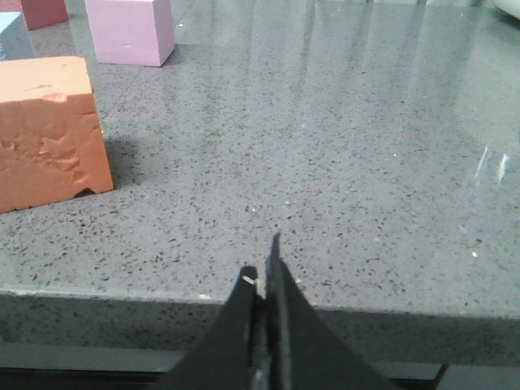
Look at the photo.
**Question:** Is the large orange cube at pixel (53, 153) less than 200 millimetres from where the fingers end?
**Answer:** Yes

